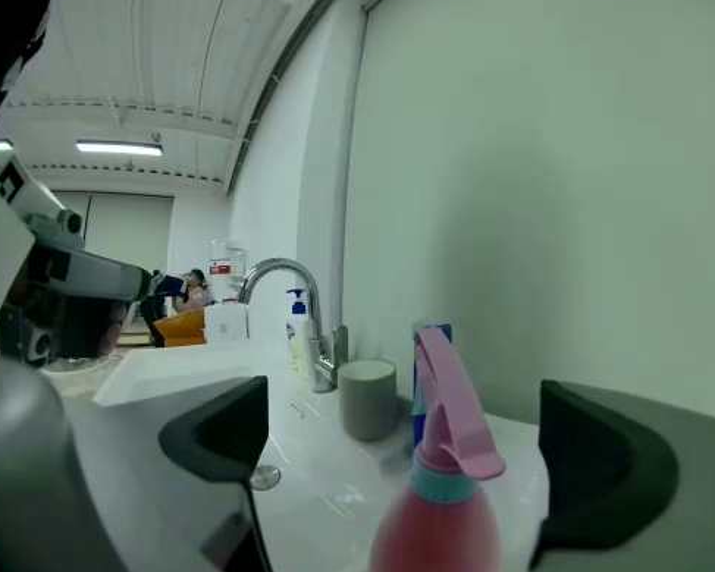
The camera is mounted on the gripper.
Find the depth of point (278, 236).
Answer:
84.4 cm.
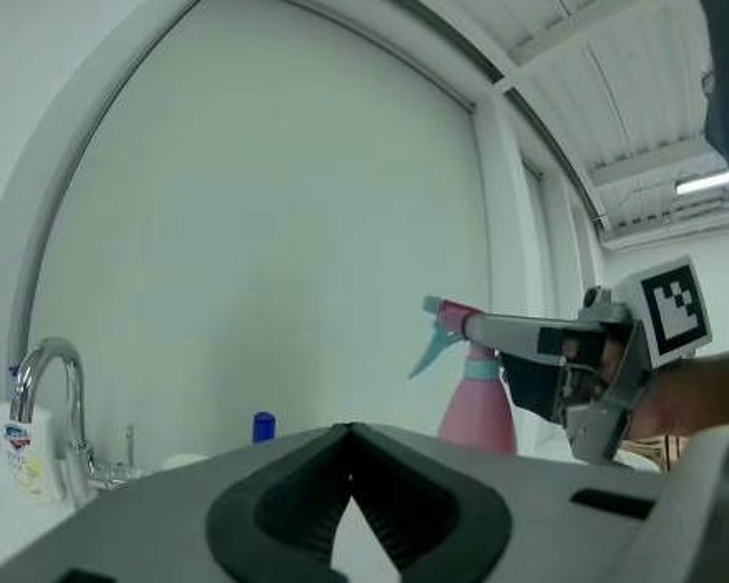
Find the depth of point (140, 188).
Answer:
41.3 cm.
